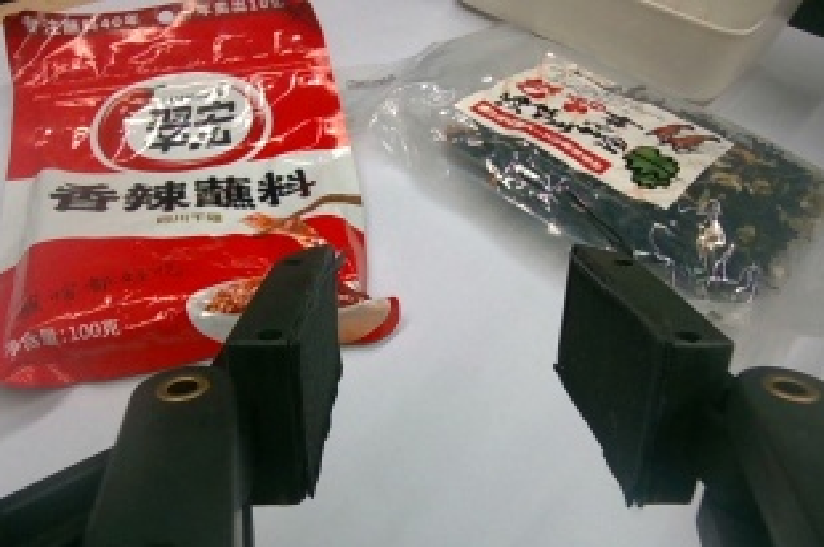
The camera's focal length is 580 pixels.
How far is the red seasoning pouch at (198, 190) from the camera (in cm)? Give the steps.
Actual span ≈ 15.4 cm
Edges: (5, 202), (357, 181)
Apparent span = √((357 − 5)² + (202 − 181)²) = 353 px
Distance from the camera = focal length × actual span / apparent span = 580 × 15.4 / 353 = 25.3 cm
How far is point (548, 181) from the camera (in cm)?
26.5
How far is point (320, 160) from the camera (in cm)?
28.4
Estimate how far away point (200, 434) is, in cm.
6.8
